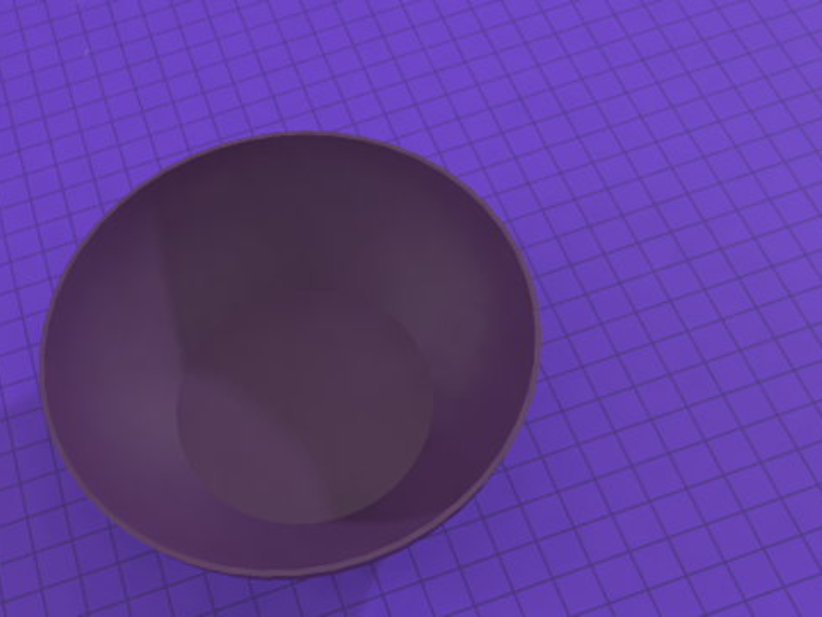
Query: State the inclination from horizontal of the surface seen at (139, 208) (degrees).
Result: 77 degrees.
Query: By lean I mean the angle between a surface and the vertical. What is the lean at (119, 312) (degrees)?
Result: 34 degrees.
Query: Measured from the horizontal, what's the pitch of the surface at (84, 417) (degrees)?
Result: 61 degrees.
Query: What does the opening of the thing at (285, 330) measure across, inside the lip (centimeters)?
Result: 12.1 centimetres.
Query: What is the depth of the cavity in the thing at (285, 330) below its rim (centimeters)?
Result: 4.0 centimetres.
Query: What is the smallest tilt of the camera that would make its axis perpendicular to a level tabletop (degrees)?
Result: 30 degrees.
